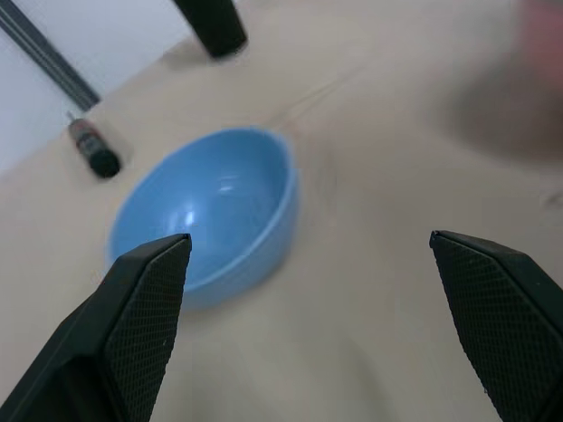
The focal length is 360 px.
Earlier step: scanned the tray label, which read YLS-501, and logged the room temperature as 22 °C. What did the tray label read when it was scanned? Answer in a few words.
It read YLS-501
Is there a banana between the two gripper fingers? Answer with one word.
No
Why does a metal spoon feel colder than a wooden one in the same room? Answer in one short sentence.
Metal conducts heat away from your hand faster than wood does.
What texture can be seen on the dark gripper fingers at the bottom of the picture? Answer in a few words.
A fine, mesh-like texture
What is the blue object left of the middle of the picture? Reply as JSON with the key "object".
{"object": "bowl"}
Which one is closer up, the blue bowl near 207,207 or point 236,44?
the blue bowl near 207,207
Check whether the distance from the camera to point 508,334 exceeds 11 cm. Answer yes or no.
no
